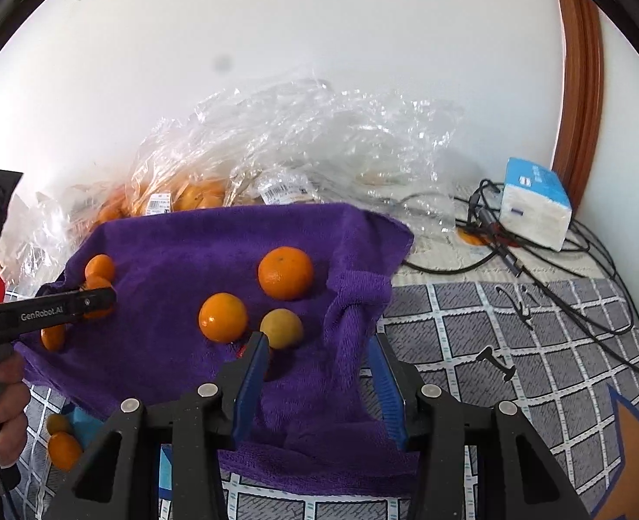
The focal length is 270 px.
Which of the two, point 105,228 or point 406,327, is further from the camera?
point 105,228

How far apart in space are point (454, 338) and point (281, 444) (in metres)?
0.13

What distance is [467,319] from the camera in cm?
17.0

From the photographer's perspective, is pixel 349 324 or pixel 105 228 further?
pixel 105 228

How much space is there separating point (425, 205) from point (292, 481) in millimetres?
279

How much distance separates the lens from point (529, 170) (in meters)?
0.26

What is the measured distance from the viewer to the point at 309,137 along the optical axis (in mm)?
286

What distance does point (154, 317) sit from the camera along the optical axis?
0.19 m

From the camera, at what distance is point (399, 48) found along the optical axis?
0.866 feet

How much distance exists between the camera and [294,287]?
0.616 ft

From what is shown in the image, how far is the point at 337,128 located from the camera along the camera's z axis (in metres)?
0.28

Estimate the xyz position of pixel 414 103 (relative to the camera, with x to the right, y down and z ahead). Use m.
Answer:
(0.096, -0.159, 0.227)

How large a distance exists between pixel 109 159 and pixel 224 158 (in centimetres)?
28.9

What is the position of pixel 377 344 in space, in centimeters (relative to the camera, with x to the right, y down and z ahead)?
(2.3, 3.3, 10.1)

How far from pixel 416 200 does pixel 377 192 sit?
1.80 inches

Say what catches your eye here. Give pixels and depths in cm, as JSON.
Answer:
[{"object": "yellowish fruit", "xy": [281, 328], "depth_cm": 15.7}, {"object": "larger orange", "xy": [285, 273], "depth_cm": 18.7}]

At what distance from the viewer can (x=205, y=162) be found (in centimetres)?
32.6

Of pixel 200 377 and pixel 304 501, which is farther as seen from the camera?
pixel 200 377
